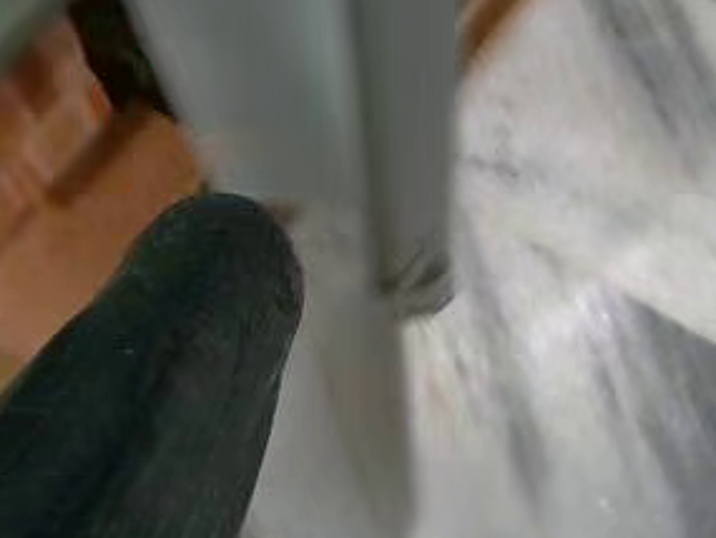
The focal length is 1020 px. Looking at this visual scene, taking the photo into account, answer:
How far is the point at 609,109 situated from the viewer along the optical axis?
87.6 centimetres

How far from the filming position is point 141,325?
0.080m

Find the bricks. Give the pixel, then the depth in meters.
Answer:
(46, 214), 0.788 meters

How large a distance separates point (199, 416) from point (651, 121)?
848 mm

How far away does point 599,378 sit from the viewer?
78.2 cm

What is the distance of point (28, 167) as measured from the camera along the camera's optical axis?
0.774 metres

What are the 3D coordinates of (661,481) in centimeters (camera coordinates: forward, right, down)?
(74.6, 22.6, 15.9)

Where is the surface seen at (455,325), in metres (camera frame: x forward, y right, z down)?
(0.808, 0.078, 0.044)

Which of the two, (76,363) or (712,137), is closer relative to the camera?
(76,363)

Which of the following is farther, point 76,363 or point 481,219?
point 481,219

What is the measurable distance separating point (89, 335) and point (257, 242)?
2.4 cm

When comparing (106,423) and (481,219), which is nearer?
(106,423)

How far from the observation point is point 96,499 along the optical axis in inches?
2.59

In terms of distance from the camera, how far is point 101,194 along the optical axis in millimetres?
793

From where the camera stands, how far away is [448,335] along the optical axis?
804 millimetres

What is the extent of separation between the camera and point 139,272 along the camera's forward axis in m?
0.088

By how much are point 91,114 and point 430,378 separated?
1.054 ft

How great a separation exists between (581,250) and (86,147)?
39.2 cm
